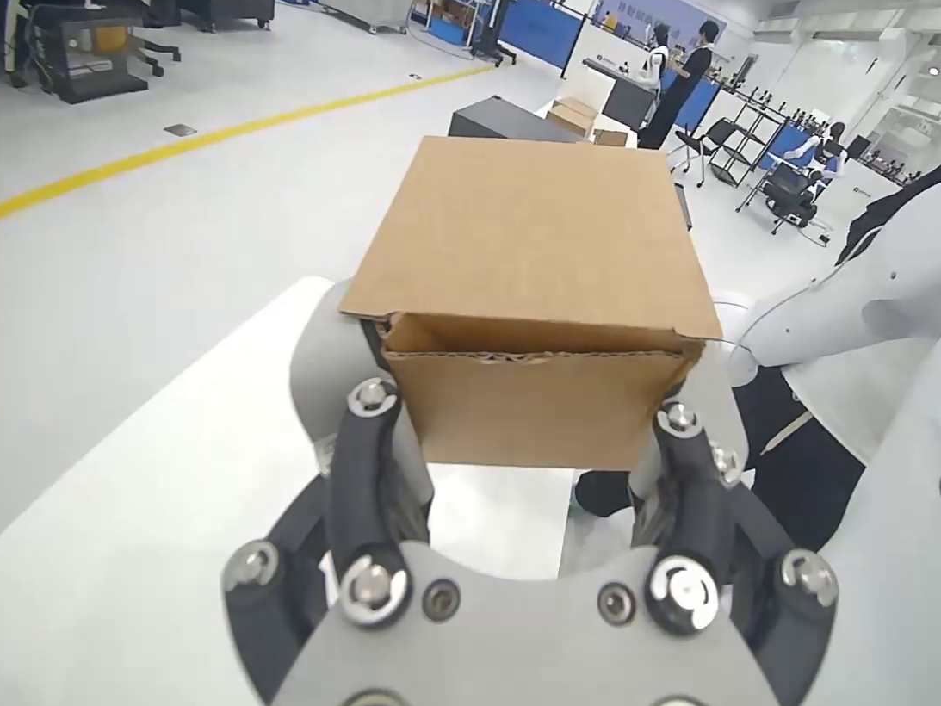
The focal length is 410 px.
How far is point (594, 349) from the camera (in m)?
0.097
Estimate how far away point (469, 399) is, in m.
0.108
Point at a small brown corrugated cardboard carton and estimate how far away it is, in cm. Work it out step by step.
Pixel: (535, 291)
Opposite edges: (344, 295), (715, 311)
Size in pixels = √((715 - 344)² + (311 - 295)²) = 371 px
Physical size ≈ 8.5 cm
Distance = focal length × physical size / size in pixels = 410 × 8.5 / 371 = 9.4 cm
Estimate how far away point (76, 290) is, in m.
1.258
